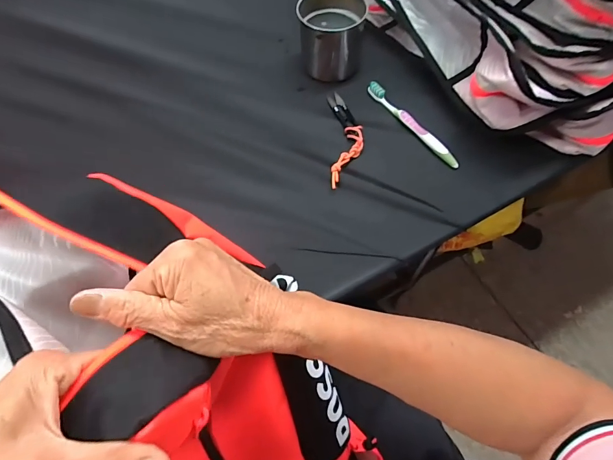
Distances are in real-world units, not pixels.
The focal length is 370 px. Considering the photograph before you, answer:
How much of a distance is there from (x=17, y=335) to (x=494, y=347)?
322 mm

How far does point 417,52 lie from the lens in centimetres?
58.6

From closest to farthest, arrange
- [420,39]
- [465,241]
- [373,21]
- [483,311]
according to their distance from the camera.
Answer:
[420,39]
[373,21]
[465,241]
[483,311]

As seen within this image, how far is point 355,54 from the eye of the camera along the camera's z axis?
58.4cm

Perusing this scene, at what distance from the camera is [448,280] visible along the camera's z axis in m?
1.182

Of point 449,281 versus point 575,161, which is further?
point 449,281

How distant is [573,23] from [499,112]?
11.7 cm

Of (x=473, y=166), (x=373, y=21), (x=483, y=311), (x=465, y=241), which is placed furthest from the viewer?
(x=483, y=311)

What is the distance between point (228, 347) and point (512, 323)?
1.147 metres

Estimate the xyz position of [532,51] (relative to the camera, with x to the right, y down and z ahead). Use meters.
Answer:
(0.276, -0.218, 0.446)

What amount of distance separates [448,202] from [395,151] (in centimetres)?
10.5

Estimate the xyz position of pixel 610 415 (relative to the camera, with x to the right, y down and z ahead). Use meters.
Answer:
(0.191, 0.117, 0.230)

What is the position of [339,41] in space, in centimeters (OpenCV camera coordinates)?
(5.0, -28.2, 54.5)

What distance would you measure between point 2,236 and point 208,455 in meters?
0.330

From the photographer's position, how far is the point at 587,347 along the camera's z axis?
111.2cm

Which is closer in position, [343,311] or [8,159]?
[343,311]

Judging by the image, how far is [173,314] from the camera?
21.5cm

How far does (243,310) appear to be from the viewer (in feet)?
0.730

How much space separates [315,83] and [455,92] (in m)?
0.213

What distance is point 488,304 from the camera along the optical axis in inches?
45.20

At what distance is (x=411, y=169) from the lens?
0.522 m

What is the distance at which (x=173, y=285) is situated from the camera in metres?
0.217

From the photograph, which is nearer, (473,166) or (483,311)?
(473,166)
